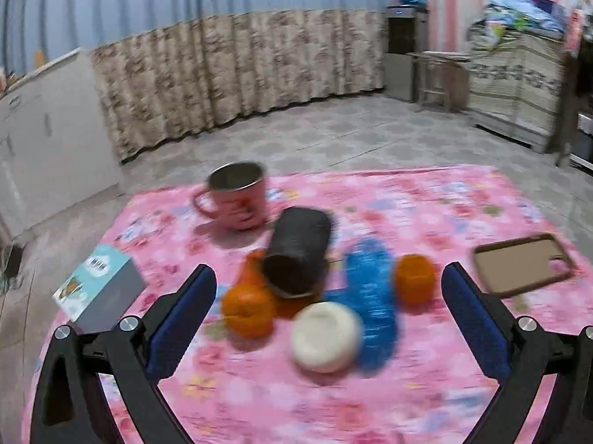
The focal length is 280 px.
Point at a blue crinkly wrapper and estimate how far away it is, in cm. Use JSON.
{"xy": [371, 298], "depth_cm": 21.9}
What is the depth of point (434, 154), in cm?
159.5
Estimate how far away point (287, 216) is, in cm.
26.9
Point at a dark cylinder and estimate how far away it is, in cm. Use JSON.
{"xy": [298, 256], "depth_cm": 22.2}
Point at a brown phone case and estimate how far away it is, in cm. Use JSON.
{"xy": [523, 269], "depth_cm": 25.3}
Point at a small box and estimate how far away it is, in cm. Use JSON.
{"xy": [99, 292], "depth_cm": 19.5}
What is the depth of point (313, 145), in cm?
177.7
